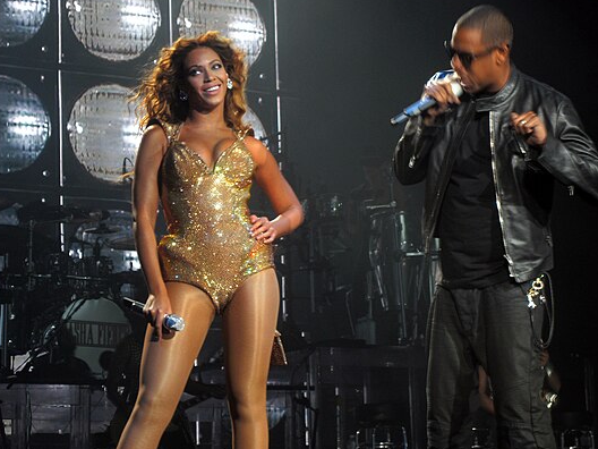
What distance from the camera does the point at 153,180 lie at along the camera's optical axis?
354 centimetres

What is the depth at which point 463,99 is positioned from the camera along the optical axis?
333 cm

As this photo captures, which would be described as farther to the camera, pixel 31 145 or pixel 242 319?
pixel 31 145

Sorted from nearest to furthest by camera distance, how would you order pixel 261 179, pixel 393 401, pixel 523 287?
pixel 523 287, pixel 261 179, pixel 393 401

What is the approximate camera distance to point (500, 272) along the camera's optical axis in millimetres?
3140

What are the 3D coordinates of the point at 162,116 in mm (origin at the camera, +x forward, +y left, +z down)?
(3676, 469, -372)

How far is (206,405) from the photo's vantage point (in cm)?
766

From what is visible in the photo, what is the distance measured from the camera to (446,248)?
3253 millimetres

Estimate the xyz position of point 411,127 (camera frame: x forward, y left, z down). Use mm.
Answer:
(3294, -348, -299)

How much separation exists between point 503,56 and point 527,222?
0.51 m

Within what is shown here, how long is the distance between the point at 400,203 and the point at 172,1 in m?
3.36

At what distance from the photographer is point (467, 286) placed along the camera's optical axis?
3184 mm

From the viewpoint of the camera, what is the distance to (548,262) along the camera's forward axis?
3177 millimetres

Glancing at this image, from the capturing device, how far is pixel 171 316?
3.34 metres

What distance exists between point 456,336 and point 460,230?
319 millimetres

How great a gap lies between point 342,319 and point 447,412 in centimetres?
670

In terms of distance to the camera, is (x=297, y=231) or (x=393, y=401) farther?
(x=297, y=231)

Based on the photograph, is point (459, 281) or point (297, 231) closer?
point (459, 281)

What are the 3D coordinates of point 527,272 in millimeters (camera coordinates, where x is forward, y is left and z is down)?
(3104, -664, 140)

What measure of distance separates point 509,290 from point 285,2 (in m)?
8.36

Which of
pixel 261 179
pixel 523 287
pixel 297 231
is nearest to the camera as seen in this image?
pixel 523 287

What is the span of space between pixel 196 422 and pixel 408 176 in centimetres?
531

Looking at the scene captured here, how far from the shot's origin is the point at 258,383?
3462mm
